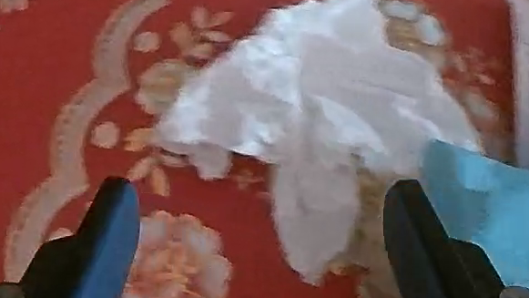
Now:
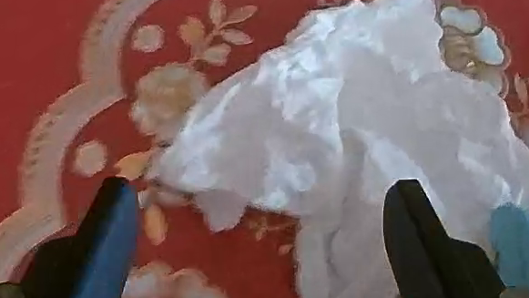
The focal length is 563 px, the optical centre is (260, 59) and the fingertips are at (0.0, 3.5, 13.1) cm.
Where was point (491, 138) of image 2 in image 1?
[421, 93]
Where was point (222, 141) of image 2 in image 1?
[208, 111]
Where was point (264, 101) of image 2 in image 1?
[238, 77]
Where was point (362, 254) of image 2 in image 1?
[326, 193]
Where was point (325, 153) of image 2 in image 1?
[287, 112]
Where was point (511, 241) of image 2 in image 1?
[436, 164]
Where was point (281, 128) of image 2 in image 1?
[252, 96]
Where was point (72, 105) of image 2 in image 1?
[88, 96]
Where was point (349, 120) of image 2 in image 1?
[307, 90]
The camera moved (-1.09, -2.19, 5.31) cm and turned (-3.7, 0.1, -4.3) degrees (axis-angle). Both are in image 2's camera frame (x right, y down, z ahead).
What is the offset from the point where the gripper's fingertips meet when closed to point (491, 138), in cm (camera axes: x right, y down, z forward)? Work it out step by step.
Match in image 1: (421, 93)
Lens distortion: too large to triangulate
Estimated depth: about 17.6 cm
Right of the camera: about 7.7 cm
Down from the camera: about 2.7 cm
Offset = (right, down, depth) - fingertips = (7.7, 2.7, 17.6) - (0.0, 3.5, 13.1) = (7.7, -0.8, 4.5) cm
Between the fingers? no
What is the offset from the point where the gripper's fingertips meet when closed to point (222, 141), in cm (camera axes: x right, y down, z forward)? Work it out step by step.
Match in image 1: (208, 111)
Lens distortion: small
With the camera's turn undone = (208, 111) rotated by (3.7, -0.1, 4.3) degrees = (205, 70)
Shift in y = 70 - 141 = -71 px
Pixels from centre = 70 - 59 = 11 px
Depth = (focal length * move down - pixels from centre * move ahead) / shift = (563 * (-2.19) - 11 * 5.31) / (-71) = (-1232.97 - 58.41) / (-71) = -1291.38 / (-71) = 18.2 cm
Right of the camera = (x - centre x) * depth / focal length = (222 - 260) * 18.2 / 563 = -1.2 cm
Down from the camera = (y - centre y) * depth / focal length = (141 - 59) * 18.2 / 563 = 2.7 cm
Offset = (right, down, depth) - fingertips = (-1.2, 2.7, 18.2) - (0.0, 3.5, 13.1) = (-1.2, -0.8, 5.1) cm
Between the fingers? no
